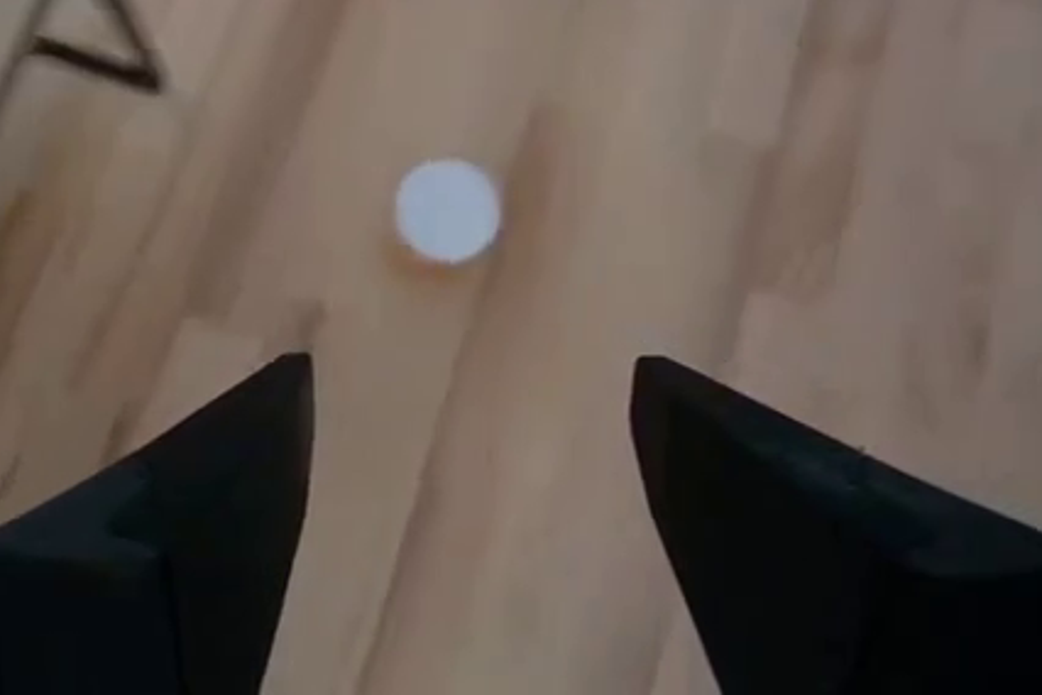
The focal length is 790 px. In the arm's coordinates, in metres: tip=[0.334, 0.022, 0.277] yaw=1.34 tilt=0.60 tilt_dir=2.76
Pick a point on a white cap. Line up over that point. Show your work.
White cap: at (446, 201)
Where the gripper would land: (378, 440)
Gap right in the image ≈ 0.023 m
Gap up in the image ≈ 0.097 m
Image right, in the arm's axes = (cos(yaw), sin(yaw)) = (cos(1.34), sin(1.34)) = (0.229, 0.973)
Image up, in the arm's axes = (-sin(yaw), cos(yaw)) = (-0.973, 0.229)
Move = gap right × image right + gap up × image up = 0.023 × (0.229, 0.973) + 0.097 × (-0.973, 0.229) = (-0.089, 0.045) m
New position = tip + move = (0.334, 0.022) + (-0.089, 0.045) = (0.245, 0.067) m
Length of the move = √((-0.089)² + 0.045²) = 0.100 m
Lined up before moving (within 0.02 m)? 0.100 ≥ 0.02, so no
